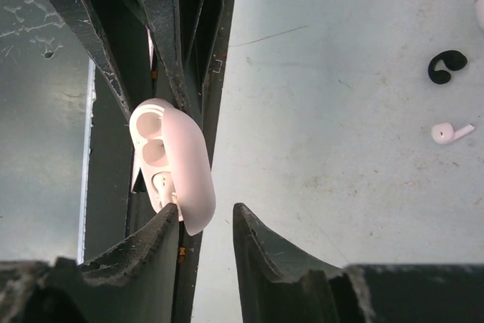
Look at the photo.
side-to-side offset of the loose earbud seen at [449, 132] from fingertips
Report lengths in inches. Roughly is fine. 8 inches to the right, approximately.
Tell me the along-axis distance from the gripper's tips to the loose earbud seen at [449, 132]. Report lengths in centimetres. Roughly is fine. About 11 centimetres, forward only.
